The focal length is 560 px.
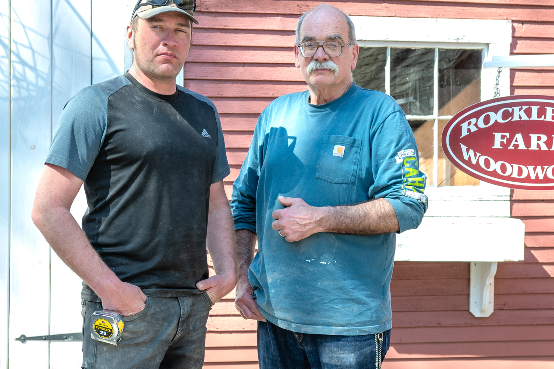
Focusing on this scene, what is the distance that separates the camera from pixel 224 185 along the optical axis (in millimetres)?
3241

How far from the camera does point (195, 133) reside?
1907 millimetres

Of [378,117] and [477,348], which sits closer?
[378,117]

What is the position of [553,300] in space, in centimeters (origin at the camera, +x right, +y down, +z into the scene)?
(170, 72, 330)

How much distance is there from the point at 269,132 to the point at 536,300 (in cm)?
223

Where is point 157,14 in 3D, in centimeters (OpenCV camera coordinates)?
(-38, -55, 186)

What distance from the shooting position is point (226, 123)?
3293 millimetres

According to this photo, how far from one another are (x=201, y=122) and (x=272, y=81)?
4.66 feet

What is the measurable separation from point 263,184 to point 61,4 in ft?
6.54

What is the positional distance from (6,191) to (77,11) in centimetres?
109

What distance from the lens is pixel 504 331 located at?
3.30m

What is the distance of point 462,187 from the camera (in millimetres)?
3295

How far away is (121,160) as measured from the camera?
69.8 inches

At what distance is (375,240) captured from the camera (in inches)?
72.0

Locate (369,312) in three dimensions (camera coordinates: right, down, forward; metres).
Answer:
(0.30, 0.41, 1.78)

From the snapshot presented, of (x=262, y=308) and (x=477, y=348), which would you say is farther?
(x=477, y=348)

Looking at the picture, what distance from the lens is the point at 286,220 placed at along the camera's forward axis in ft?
5.78

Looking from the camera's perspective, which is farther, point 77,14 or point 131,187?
point 77,14

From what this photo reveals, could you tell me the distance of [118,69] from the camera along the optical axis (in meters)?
3.28

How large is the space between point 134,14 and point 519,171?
1866 millimetres

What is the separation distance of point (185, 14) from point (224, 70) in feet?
4.63
